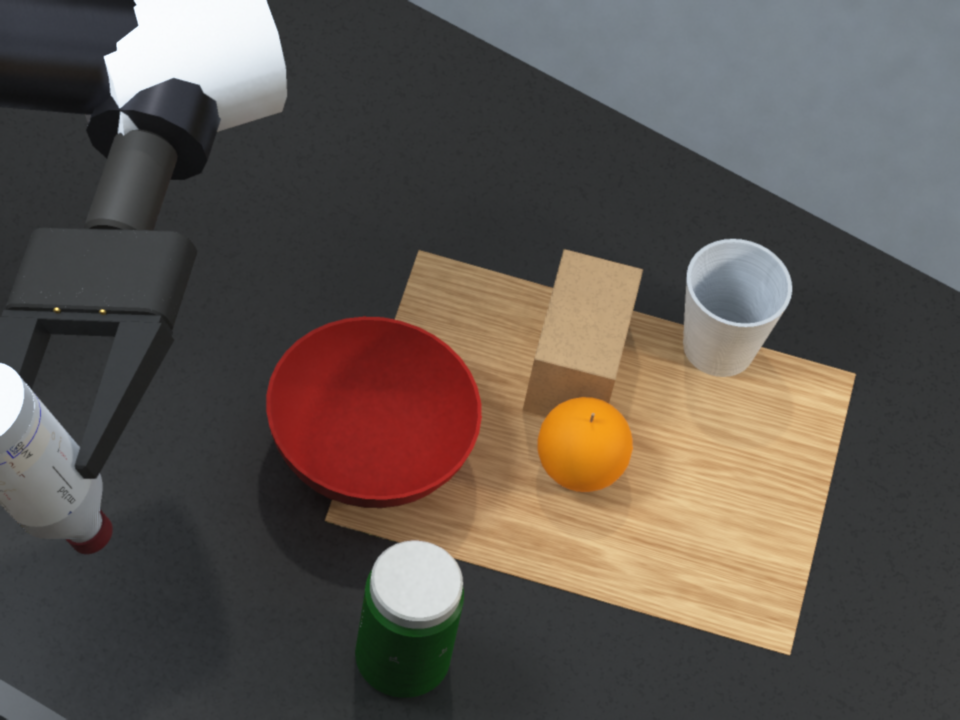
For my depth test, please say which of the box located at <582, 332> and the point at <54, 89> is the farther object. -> The box located at <582, 332>.
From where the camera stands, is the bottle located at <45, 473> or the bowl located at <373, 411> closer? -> The bottle.
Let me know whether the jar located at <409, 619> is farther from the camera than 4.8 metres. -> No.
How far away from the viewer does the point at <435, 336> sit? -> Roughly 2.29 metres.
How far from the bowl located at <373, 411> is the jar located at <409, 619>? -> Roughly 0.27 metres.
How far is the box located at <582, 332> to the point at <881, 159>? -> Roughly 1.38 metres.
